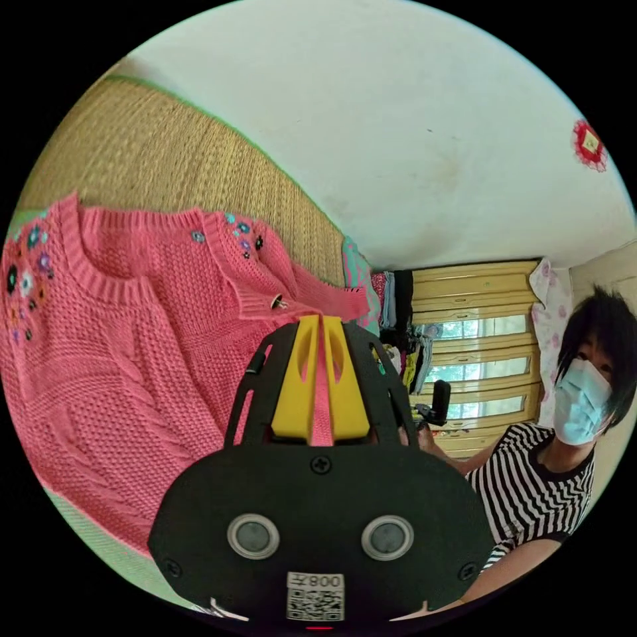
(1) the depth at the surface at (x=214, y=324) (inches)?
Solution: 9.6 in
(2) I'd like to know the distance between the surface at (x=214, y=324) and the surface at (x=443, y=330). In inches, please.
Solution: 67.0 in
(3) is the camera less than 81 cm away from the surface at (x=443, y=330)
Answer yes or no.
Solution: No
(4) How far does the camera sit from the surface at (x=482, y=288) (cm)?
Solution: 126.4 cm
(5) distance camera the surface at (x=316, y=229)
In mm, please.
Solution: 552 mm
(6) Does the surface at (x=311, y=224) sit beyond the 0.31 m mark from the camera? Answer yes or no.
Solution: Yes
